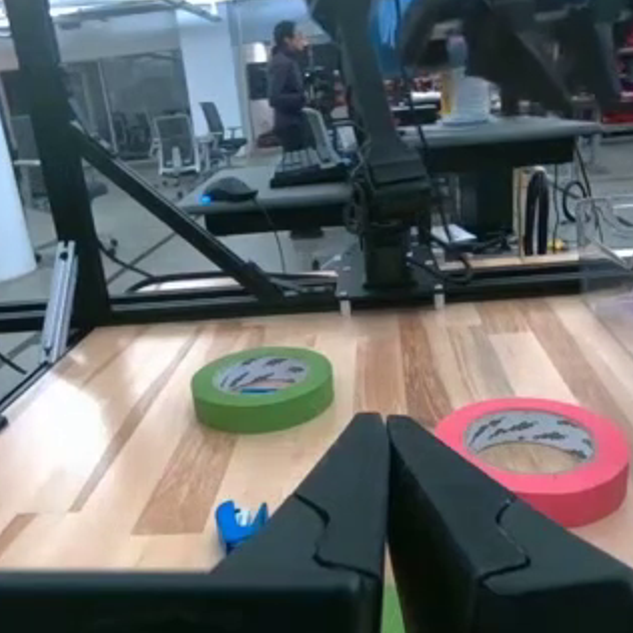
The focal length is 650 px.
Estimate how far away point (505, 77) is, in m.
0.44
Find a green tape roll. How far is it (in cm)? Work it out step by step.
Position in the image: (263, 389)
Opposite edges: (195, 399), (332, 380)
Span in the image = sqrt((332 - 195)^2 + (399 - 380)^2) = 138 px
Real span: about 11.1 cm
Depth = focal length * real span / span in the image = 650 * 11.1 / 138 = 52.3 cm
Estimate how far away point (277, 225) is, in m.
1.16
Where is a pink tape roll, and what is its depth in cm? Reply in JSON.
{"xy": [577, 495], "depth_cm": 36.0}
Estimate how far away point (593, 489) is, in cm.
36.2
